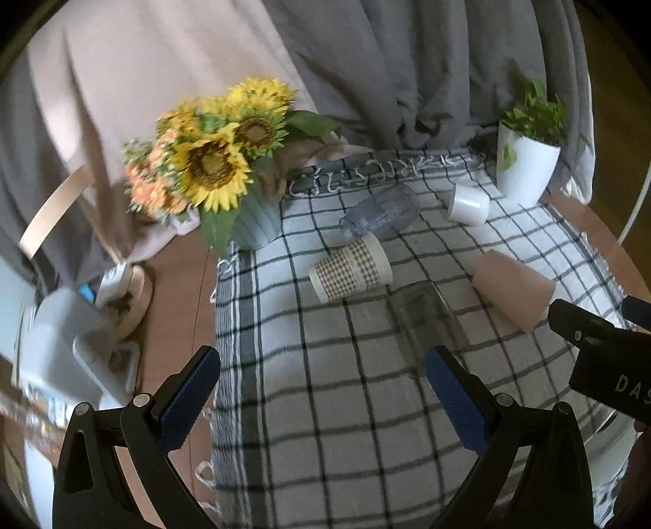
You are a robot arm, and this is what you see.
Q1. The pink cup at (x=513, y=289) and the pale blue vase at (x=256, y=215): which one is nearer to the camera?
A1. pink cup

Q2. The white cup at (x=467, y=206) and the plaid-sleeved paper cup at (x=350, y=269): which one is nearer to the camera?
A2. plaid-sleeved paper cup

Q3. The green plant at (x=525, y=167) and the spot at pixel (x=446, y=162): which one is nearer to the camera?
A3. green plant at (x=525, y=167)

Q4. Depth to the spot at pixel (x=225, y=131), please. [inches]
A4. 8.2

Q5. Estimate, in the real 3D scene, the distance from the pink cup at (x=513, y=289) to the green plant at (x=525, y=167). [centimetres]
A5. 28.5

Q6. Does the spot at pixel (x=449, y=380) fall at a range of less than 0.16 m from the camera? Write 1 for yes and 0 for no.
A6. 1

